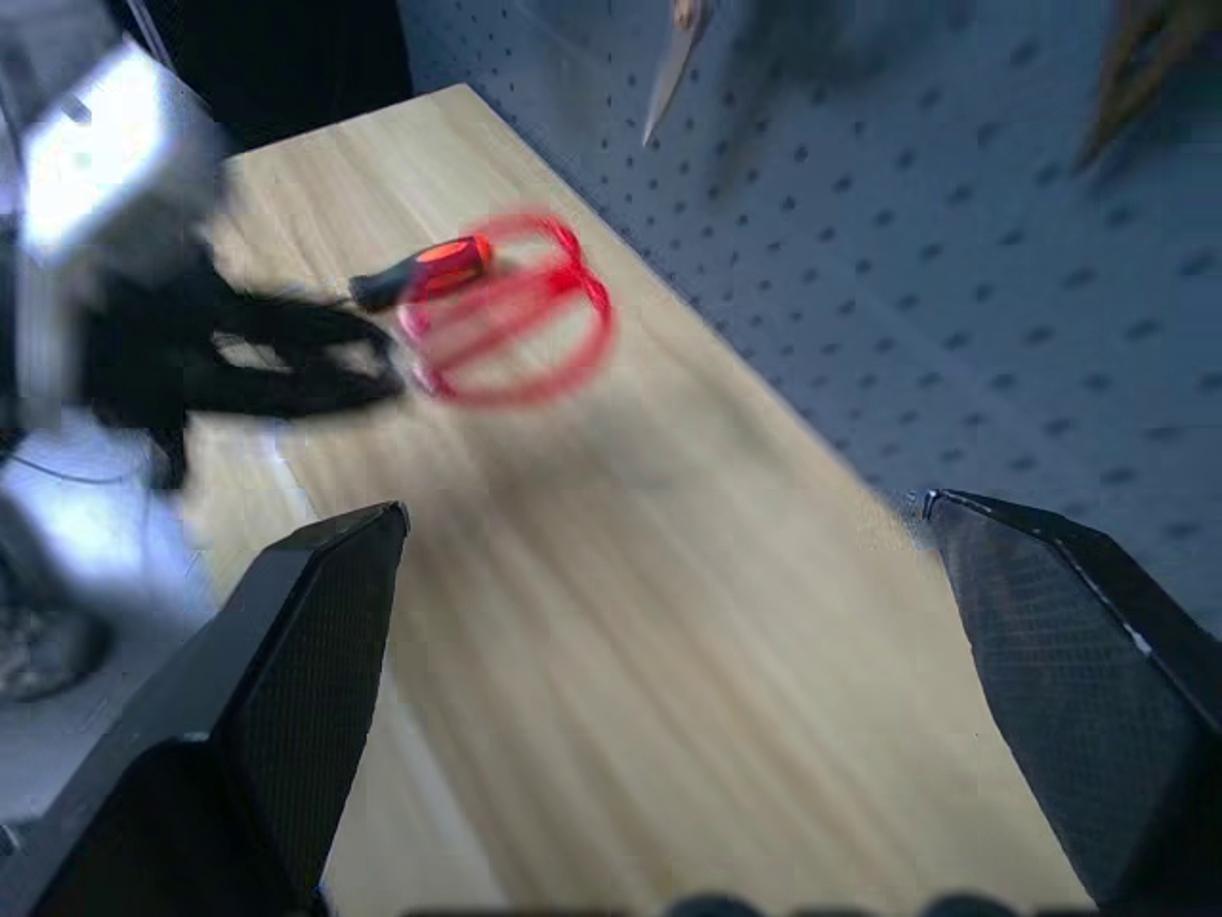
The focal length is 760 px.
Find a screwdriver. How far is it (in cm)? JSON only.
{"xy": [434, 272], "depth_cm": 43.0}
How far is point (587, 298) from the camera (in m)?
0.434
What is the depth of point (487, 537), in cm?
35.2
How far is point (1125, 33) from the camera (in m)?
0.184
